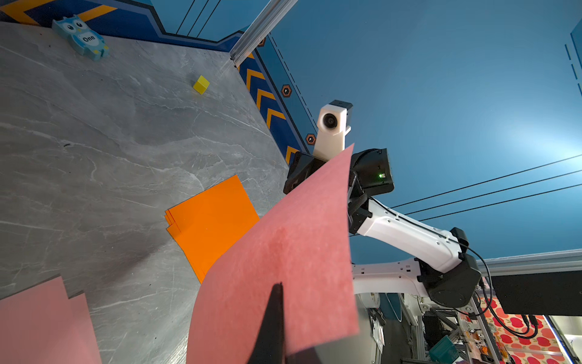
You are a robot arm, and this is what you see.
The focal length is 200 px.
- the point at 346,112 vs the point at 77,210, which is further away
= point at 77,210
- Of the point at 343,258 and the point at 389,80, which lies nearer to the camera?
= point at 343,258
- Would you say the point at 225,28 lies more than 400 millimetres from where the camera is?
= Yes.
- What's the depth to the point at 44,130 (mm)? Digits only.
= 321
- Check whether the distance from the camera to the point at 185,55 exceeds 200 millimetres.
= Yes.
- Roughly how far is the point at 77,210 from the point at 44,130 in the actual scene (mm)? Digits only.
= 130
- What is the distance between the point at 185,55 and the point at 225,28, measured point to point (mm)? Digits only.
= 174
